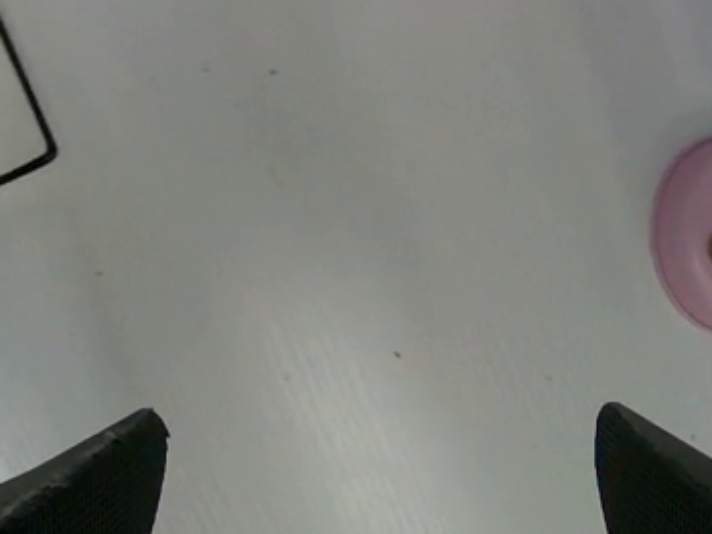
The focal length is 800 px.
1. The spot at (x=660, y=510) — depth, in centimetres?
11.0 centimetres
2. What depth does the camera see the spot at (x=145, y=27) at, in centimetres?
34.0 centimetres
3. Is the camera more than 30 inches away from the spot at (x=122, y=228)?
no
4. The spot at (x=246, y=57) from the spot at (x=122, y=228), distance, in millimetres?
92 millimetres
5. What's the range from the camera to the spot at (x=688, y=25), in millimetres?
434 millimetres
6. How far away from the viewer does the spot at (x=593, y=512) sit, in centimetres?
39.6 centimetres
